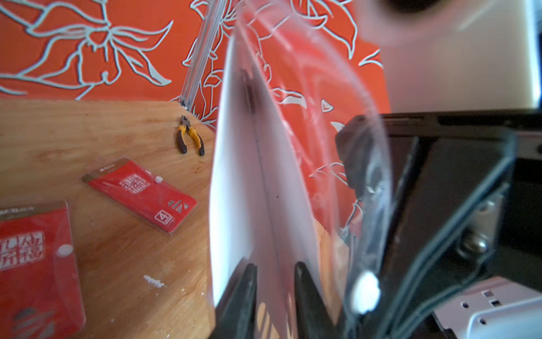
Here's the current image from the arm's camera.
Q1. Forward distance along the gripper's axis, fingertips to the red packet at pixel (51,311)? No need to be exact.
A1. about 4 centimetres

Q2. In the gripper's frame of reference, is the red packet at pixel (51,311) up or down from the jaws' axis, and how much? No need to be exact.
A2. down 12 centimetres

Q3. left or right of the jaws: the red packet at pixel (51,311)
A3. left

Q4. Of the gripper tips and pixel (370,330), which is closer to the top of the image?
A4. the gripper tips

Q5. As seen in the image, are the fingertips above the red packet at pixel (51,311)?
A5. yes

